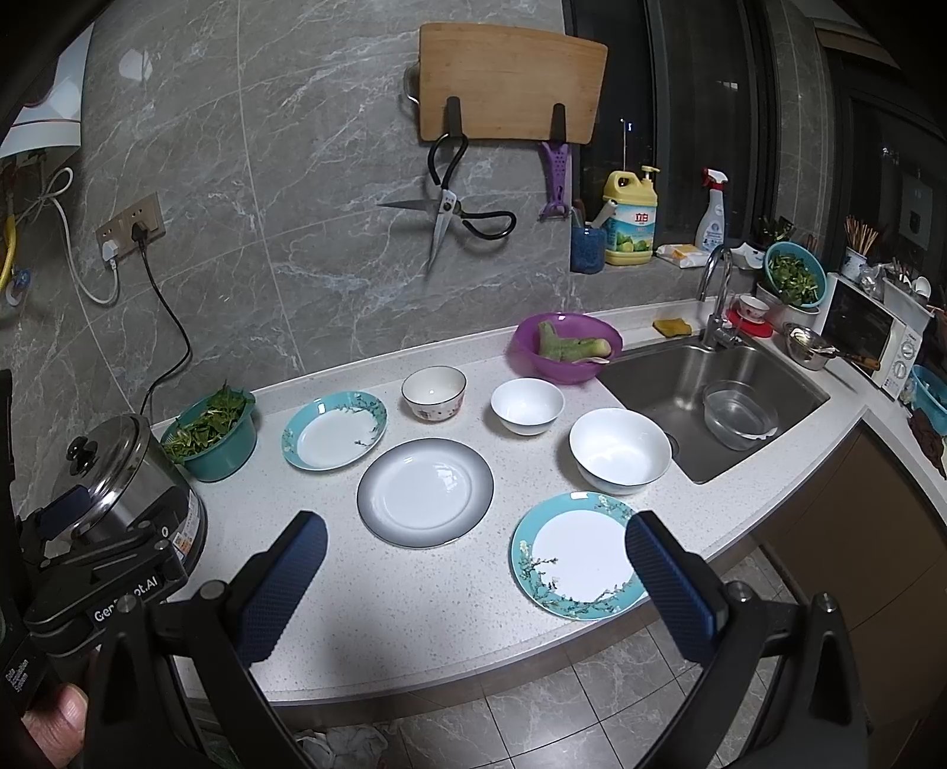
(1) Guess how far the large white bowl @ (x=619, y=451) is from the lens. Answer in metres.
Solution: 0.590 metres.
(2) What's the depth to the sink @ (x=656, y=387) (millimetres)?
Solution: 833 millimetres.
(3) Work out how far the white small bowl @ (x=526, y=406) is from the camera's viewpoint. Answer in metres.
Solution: 0.694 metres.
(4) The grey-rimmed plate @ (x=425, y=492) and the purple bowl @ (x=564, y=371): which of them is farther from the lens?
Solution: The purple bowl.
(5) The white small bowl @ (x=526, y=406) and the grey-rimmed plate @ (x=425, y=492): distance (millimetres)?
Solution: 269 millimetres.
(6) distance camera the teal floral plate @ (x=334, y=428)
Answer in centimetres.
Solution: 66.3 centimetres.
